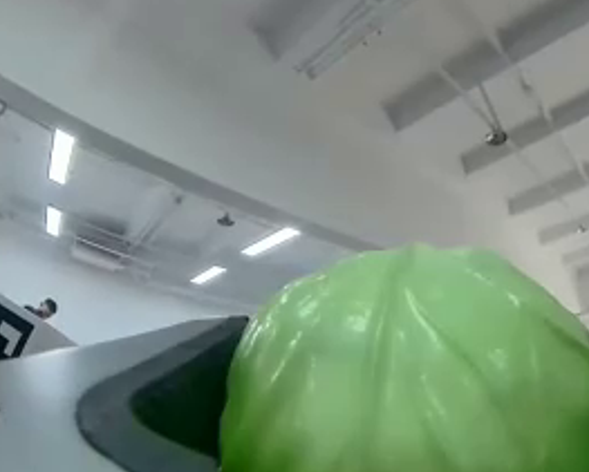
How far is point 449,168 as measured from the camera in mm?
4021

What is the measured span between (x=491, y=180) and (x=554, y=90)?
1843 mm

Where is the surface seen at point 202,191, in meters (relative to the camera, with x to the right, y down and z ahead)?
(-0.601, -0.277, 2.319)

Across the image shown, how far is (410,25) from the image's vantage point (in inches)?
93.72

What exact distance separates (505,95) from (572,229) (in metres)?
3.935

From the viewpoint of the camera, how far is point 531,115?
3.178m

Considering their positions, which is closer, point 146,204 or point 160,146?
point 160,146

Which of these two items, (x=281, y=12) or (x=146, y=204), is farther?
(x=146, y=204)

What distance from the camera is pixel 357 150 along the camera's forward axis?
3.078m

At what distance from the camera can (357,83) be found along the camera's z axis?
3077mm

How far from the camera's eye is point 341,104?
3.097 m

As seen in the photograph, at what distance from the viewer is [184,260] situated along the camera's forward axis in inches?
298.87

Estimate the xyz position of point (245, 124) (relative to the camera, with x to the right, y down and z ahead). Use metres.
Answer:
(-0.379, -0.782, 2.457)

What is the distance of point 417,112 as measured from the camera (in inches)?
124.84

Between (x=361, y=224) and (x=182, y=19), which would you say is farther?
(x=361, y=224)

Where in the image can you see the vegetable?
(417, 432)

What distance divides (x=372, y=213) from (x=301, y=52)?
1514 millimetres

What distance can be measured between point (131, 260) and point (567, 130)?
25.637ft
